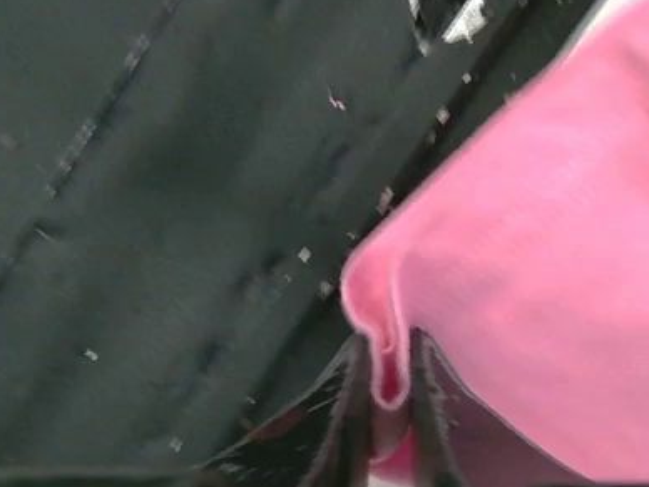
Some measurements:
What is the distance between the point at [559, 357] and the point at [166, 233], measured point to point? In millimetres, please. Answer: approx. 91 mm
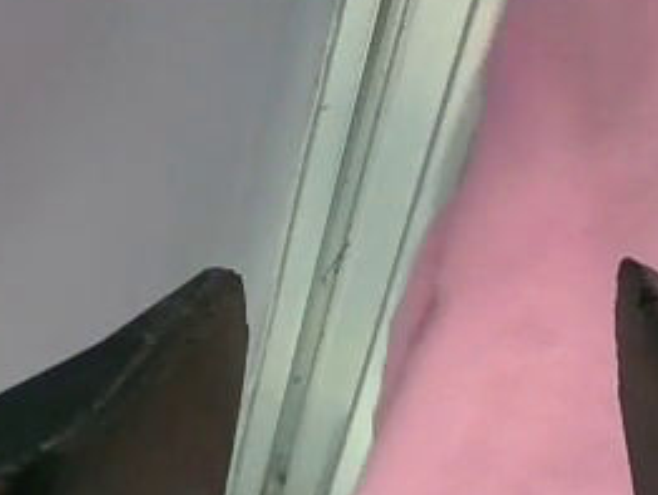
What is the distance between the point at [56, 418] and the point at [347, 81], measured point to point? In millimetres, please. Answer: approx. 160 mm
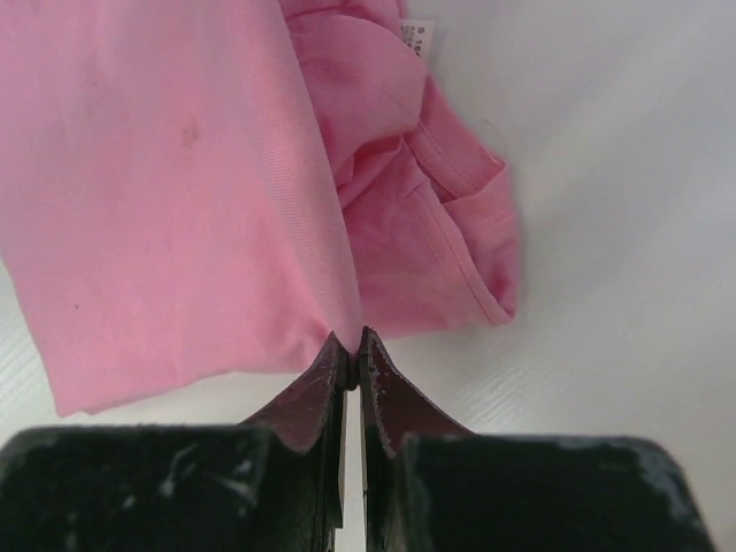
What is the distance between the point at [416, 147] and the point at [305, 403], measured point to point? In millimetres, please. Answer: approx. 133 mm
